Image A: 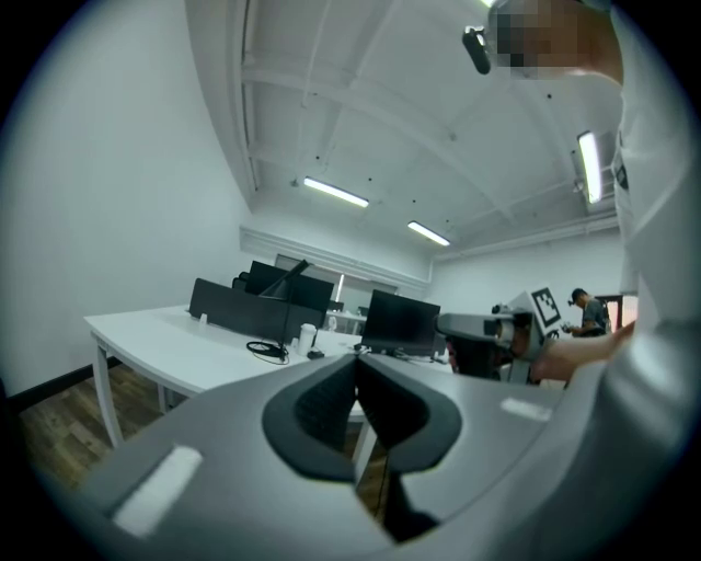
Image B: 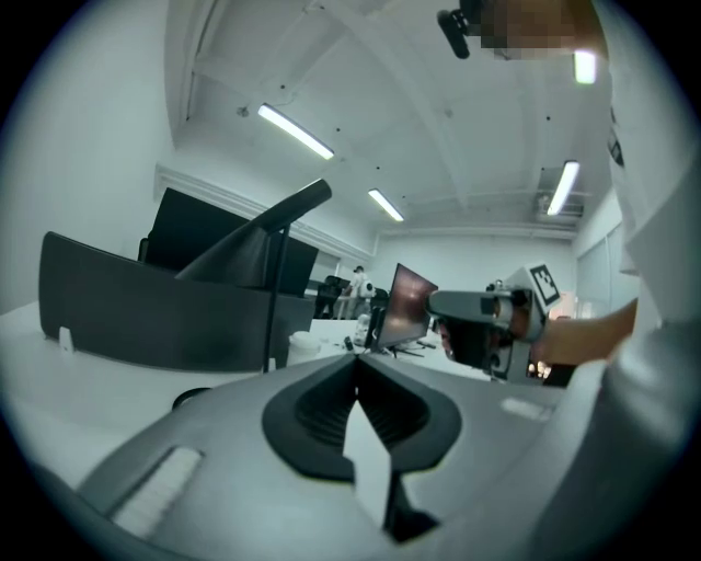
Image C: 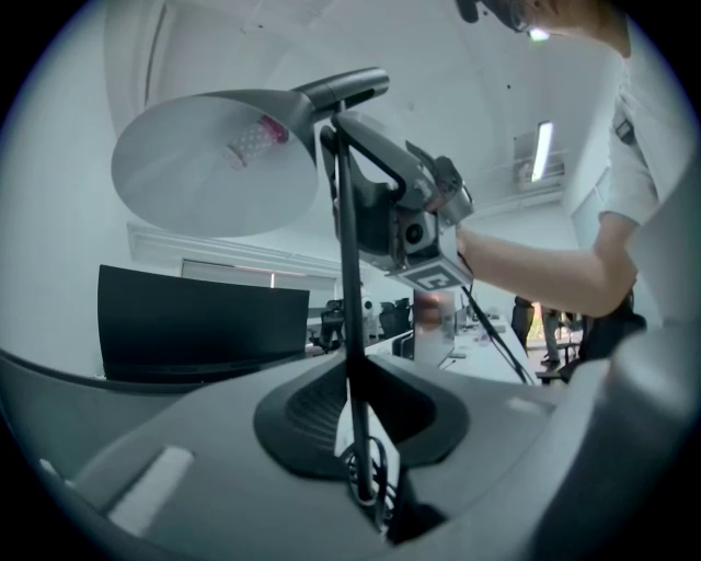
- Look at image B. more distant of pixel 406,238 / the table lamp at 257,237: Pixel 406,238
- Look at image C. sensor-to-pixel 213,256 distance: 2.44 m
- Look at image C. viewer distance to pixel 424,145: 2.07 m
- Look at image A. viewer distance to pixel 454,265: 4.28 m
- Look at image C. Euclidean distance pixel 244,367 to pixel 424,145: 3.23 m
